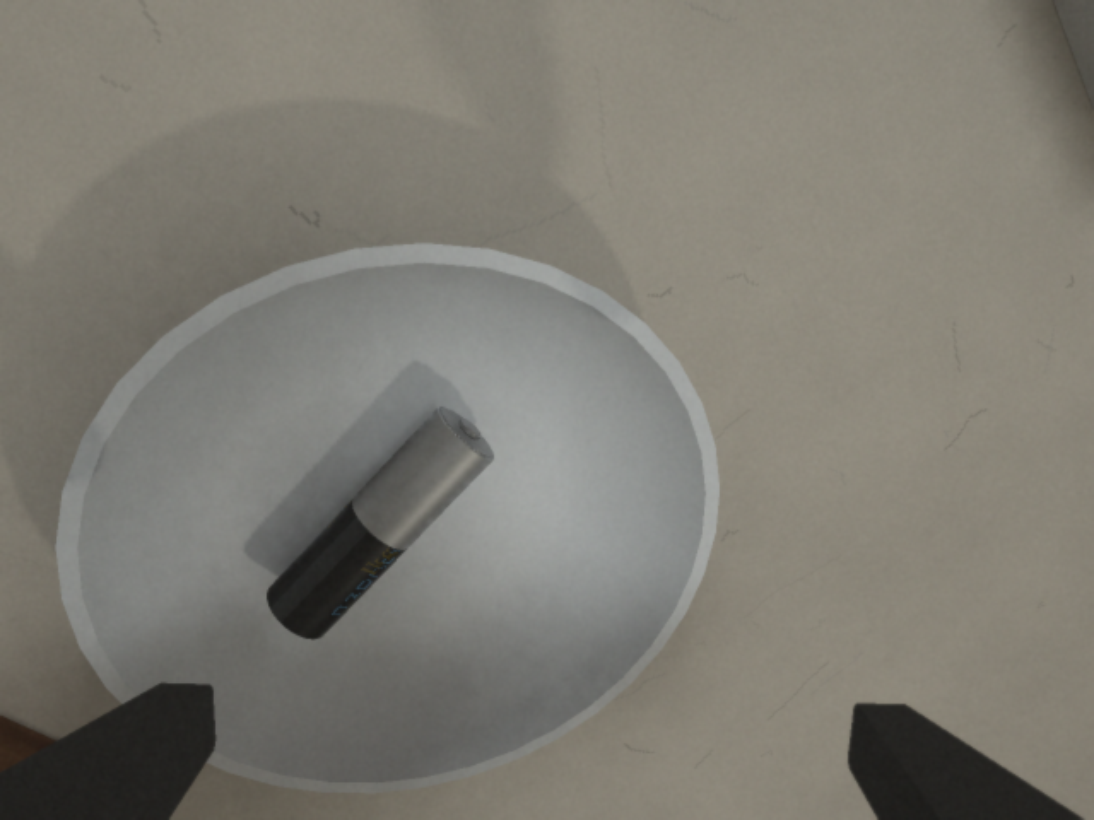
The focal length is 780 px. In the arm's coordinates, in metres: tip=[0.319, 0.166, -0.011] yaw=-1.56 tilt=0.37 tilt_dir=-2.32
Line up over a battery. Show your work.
Battery: pixel (380, 523)
Going straight down, the gripper lands at: (459, 488)
Error right in the image ≈ -0.017 m
Error up in the image ≈ 0.003 m
Image right, in the arm's axes = (cos(yaw), sin(yaw)) = (cos(-1.56), sin(-1.56)) = (0.011, -1.000)
Image up, in the arm's axes = (-sin(yaw), cos(yaw)) = (1.000, 0.011)
Move = error right * image right + error up * image up = -0.017 * (0.011, -1.000) + 0.003 * (1.000, 0.011) = (0.003, 0.017) m
Target = tip + move = (0.319, 0.166) + (0.003, 0.017) = (0.322, 0.183) m
Distance to move = sqrt(0.003^2 + 0.017^2) = 0.017 m
Already lined up (within 0.02 m)? 0.017 < 0.02, so yes
